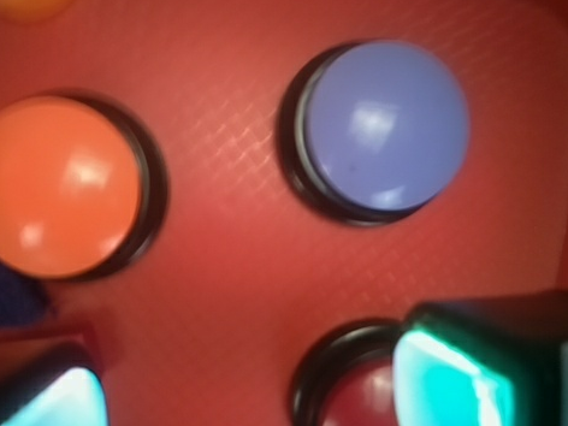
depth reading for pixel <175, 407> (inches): 7.9
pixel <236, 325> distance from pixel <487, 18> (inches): 8.6
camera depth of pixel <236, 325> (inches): 8.1
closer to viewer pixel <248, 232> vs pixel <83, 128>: pixel <83, 128>
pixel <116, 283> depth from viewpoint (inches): 7.7
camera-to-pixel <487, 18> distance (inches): 8.7
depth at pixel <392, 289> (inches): 8.6
